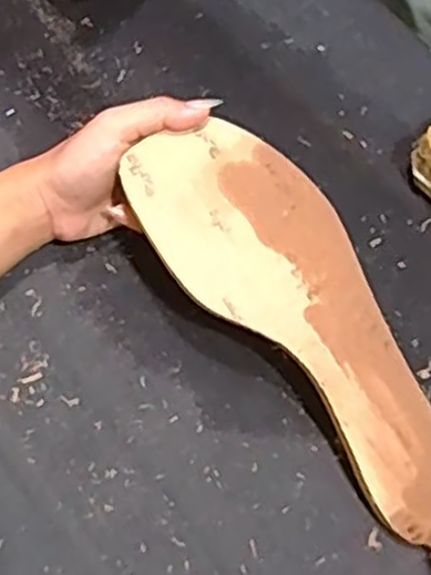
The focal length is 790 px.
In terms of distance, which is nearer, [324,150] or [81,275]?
[81,275]

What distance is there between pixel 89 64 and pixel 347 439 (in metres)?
0.31

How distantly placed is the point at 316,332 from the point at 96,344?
0.12 meters

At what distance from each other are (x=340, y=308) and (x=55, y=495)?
6.74 inches

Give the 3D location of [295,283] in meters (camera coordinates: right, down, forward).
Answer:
(0.040, -0.003, 0.405)

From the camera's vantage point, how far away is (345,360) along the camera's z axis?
1.332 feet

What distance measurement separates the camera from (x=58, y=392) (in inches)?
16.79

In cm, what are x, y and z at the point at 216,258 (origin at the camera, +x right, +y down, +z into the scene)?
(0.0, -1.5, 40.0)

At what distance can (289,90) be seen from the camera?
514mm

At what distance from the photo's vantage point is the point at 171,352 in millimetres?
438

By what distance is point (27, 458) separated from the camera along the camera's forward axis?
16.28 inches

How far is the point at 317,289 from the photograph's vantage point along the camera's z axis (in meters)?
0.41

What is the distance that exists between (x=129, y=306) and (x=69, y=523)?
0.382 ft

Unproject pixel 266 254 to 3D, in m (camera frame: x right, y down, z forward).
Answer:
(0.026, -0.017, 0.404)

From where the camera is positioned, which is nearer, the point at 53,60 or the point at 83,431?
the point at 83,431

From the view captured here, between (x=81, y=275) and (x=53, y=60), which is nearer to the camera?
(x=81, y=275)

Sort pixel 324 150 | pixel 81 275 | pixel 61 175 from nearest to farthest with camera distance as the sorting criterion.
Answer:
pixel 61 175 → pixel 81 275 → pixel 324 150

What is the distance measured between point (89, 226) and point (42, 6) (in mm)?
224

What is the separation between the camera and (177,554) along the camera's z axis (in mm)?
405

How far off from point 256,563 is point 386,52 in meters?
0.33

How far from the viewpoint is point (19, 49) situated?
20.69 inches

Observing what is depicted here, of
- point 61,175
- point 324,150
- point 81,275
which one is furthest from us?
point 324,150

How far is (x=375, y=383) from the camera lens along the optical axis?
409mm
